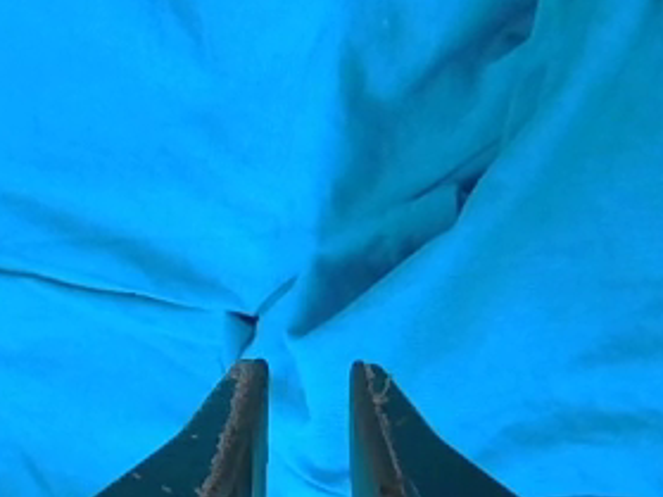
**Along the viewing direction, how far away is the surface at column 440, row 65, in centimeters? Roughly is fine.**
roughly 25 cm

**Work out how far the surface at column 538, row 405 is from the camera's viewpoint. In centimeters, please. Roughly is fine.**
roughly 25 cm

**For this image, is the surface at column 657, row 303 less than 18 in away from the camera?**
yes

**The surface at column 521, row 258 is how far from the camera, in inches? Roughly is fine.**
roughly 9 in

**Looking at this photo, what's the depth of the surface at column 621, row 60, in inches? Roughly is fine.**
roughly 8 in

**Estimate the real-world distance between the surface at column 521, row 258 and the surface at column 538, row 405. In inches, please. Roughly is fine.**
roughly 2 in

